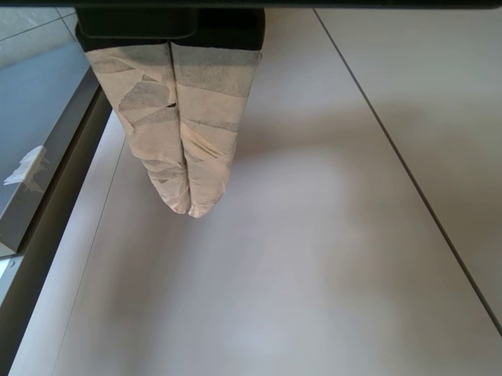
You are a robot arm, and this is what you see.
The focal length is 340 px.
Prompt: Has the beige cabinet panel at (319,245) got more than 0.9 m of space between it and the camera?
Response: no

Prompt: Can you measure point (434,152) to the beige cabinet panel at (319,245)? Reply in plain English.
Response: Approximately 0.193 m.

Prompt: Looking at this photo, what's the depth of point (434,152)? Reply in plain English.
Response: Roughly 0.448 m from the viewpoint.

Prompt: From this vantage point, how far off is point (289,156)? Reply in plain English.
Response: The depth is 0.519 m.

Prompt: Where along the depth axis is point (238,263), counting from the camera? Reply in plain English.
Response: Approximately 0.411 m.

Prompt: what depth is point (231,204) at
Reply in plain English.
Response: It's 0.481 m away.

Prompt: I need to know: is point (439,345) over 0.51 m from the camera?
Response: no

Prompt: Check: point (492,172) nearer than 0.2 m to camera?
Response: no

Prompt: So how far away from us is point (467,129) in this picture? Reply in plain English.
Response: Looks like 0.460 m.

